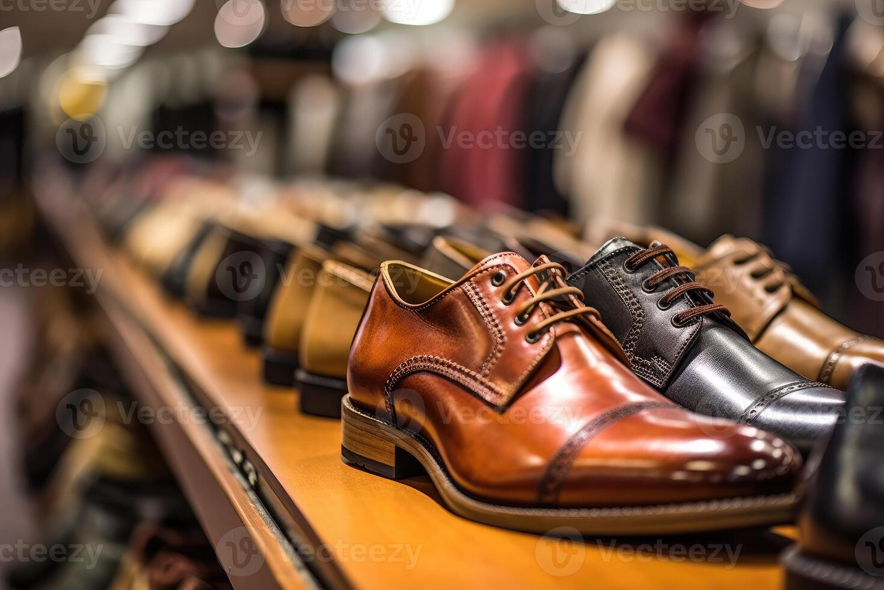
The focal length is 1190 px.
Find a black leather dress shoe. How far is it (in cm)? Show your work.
Pixel: (699, 344)
Edges: (590, 262), (820, 437)
Span in the image = √((820 - 590)² + (437 - 262)²) = 289 px
True span ≈ 18.6 cm
Distance from the camera = focal length × true span / span in the image = 1190 × 18.6 / 289 = 76.6 cm
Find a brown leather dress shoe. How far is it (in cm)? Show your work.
Pixel: (539, 411)
Edges: (355, 337), (790, 510)
Span in the image = √((790 - 355)² + (510 - 337)²) = 468 px
True span ≈ 29.1 cm
Distance from the camera = focal length × true span / span in the image = 1190 × 29.1 / 468 = 74.0 cm
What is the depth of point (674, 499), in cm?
69.6
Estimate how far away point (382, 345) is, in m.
0.782
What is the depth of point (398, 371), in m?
0.775
